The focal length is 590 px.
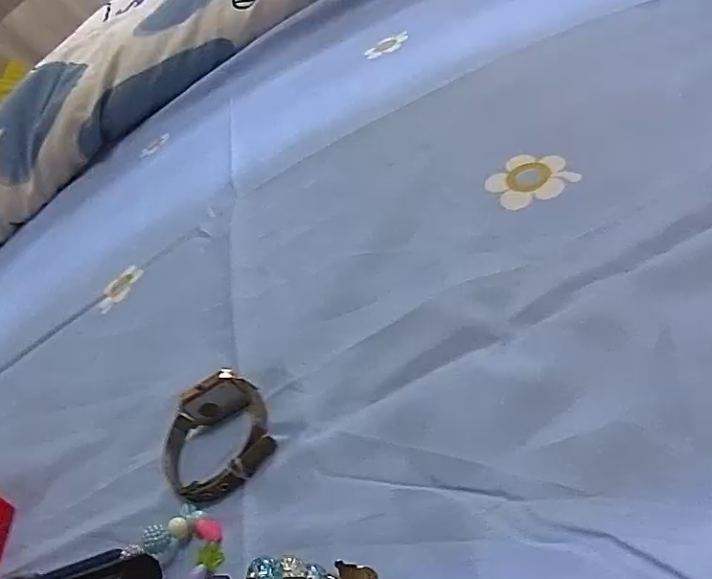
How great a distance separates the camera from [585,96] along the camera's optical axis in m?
0.338

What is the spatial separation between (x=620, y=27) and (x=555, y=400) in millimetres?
334

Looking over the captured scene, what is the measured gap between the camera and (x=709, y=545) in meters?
0.137

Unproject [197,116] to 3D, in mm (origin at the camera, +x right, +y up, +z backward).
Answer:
(-183, 221, -694)

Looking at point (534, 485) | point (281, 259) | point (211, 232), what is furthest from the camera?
point (211, 232)

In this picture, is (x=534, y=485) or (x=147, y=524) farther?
(x=147, y=524)

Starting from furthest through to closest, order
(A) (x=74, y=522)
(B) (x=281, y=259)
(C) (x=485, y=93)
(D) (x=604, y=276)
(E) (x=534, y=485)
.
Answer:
1. (C) (x=485, y=93)
2. (B) (x=281, y=259)
3. (A) (x=74, y=522)
4. (D) (x=604, y=276)
5. (E) (x=534, y=485)

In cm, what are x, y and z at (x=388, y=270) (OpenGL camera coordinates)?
(1.7, 1.0, -30.3)

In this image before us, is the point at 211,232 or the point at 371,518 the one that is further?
the point at 211,232

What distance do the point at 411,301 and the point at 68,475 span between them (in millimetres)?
230

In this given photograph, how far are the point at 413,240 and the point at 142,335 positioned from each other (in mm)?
198

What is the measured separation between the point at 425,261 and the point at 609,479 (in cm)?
15.2

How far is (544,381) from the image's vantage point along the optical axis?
0.212 meters

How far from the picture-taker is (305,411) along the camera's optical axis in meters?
0.259

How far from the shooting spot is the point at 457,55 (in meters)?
0.463

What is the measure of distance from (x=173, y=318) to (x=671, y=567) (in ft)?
1.071

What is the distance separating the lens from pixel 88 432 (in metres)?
0.337

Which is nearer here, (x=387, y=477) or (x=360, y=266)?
(x=387, y=477)

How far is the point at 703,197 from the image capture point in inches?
9.37

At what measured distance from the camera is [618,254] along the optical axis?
0.787ft

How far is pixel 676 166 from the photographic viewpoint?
261 mm

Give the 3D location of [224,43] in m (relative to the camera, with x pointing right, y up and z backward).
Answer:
(-0.161, 0.347, -0.753)

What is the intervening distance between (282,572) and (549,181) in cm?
24.5
